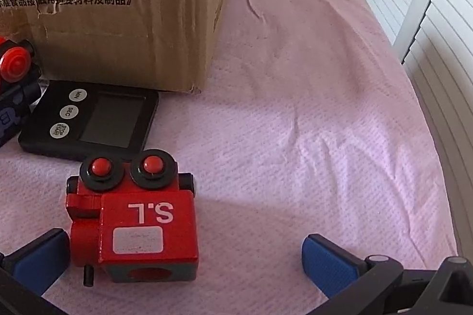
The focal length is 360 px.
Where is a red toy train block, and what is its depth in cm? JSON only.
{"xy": [133, 216], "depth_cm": 13.0}
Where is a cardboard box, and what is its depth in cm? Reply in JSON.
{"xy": [114, 25], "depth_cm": 16.9}
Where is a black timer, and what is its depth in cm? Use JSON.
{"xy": [77, 120], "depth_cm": 18.4}
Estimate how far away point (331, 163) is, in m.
0.180
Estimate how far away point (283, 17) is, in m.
0.272
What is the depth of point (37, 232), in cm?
15.3
